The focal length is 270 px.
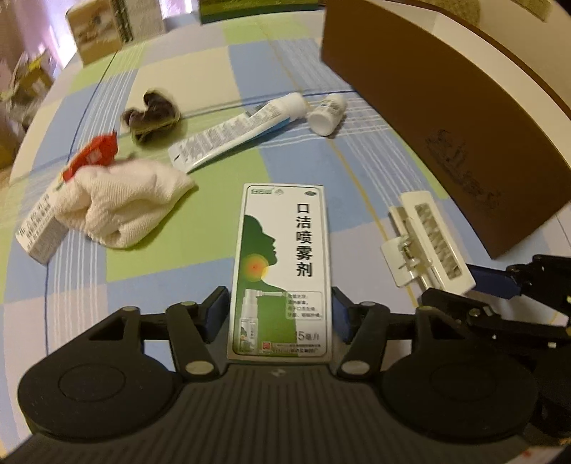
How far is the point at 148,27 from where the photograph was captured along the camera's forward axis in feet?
1.164

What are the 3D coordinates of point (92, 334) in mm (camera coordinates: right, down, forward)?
(-62, 35, 67)

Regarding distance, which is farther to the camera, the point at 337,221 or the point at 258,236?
the point at 337,221

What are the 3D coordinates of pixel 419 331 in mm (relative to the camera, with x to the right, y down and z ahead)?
(46, 34, 74)

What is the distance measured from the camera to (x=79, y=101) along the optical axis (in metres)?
0.284

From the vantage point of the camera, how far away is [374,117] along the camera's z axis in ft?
0.872

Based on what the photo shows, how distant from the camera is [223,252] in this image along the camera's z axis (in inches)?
7.28

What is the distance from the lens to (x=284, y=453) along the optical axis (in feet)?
0.116

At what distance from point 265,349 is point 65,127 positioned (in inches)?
14.69

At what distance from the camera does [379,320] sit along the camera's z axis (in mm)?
86

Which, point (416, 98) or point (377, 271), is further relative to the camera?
point (416, 98)

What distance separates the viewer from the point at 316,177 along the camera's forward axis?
22.0 cm

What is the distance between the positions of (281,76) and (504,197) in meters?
0.282

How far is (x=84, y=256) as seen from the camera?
0.582 feet

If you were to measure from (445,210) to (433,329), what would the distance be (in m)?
0.169

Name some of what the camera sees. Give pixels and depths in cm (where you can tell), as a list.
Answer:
- dark hair tie (150,114)
- toothpaste tube (235,135): 22.8 cm
- small white bottle (327,114): 22.5 cm
- small carton (39,228)
- white towel (121,203): 15.4 cm

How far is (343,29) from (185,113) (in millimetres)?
211

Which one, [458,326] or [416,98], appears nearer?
[458,326]
